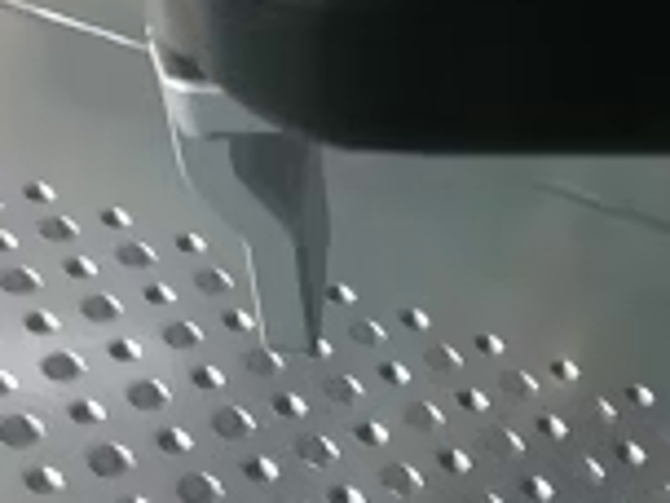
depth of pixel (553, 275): 35.6 centimeters.
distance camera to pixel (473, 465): 30.4 centimeters.
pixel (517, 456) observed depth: 30.8 centimeters.
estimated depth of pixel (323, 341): 32.4 centimeters.
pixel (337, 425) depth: 30.6 centimeters.
